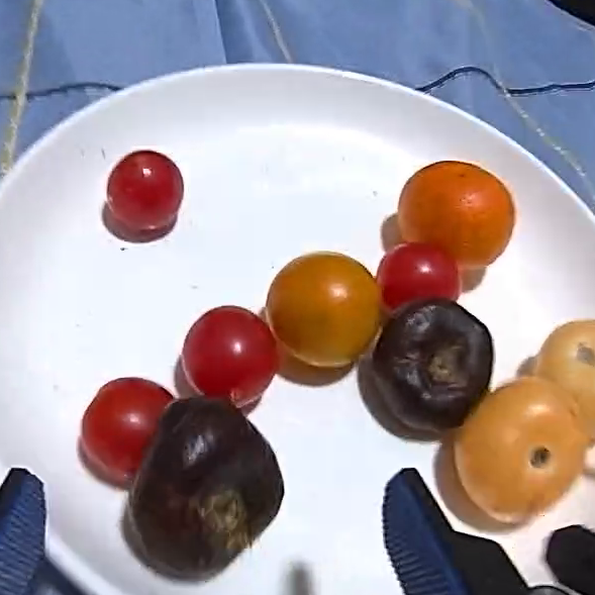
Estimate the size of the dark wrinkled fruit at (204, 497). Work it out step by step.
Actual span ≈ 4.6 cm
Edges: (171, 576), (241, 411)
Apparent span = √((241 - 171)² + (576 - 411)²) = 179 px
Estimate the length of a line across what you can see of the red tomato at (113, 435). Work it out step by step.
Actual span ≈ 2.8 cm
Edges: (96, 469), (143, 379)
Apparent span = √((143 - 96)² + (469 - 379)²) = 102 px
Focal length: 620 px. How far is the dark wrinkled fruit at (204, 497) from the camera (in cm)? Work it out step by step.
Distance from the camera = focal length × actual span / apparent span = 620 × 4.6 / 179 = 15.9 cm
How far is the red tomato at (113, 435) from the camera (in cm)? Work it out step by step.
Distance from the camera = focal length × actual span / apparent span = 620 × 2.8 / 102 = 17.0 cm
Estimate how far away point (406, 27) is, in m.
0.374
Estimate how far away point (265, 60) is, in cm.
32.7
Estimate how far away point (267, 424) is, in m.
0.198
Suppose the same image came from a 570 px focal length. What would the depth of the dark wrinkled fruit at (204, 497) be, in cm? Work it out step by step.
Distance from the camera = focal length × actual span / apparent span = 570 × 4.6 / 179 = 14.6 cm
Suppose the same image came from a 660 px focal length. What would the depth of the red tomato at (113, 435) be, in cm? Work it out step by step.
Distance from the camera = focal length × actual span / apparent span = 660 × 2.8 / 102 = 18.1 cm
